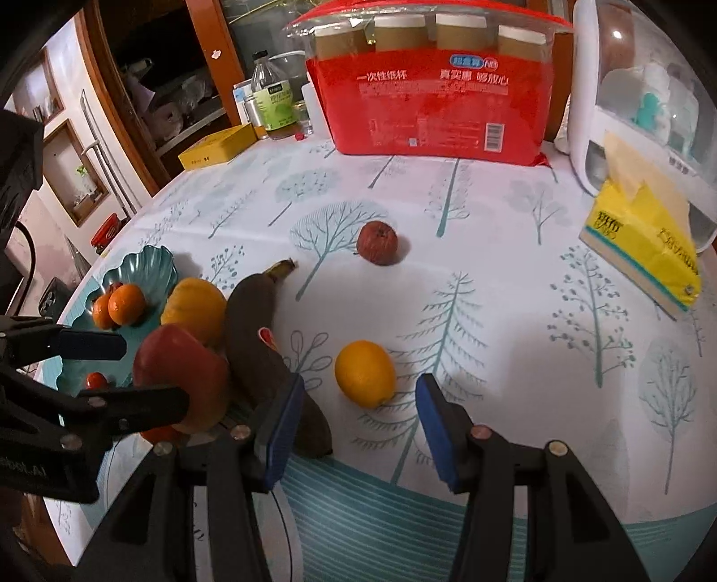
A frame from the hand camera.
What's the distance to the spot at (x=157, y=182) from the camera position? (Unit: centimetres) approximately 92 centimetres
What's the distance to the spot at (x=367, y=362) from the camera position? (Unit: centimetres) approximately 13 centimetres
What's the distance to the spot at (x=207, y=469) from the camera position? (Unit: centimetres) approximately 6 centimetres
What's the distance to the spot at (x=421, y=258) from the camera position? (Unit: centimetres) approximately 21 centimetres
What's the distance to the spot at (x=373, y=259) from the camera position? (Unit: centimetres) approximately 20 centimetres
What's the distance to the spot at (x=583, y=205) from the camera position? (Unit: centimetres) approximately 22 centimetres
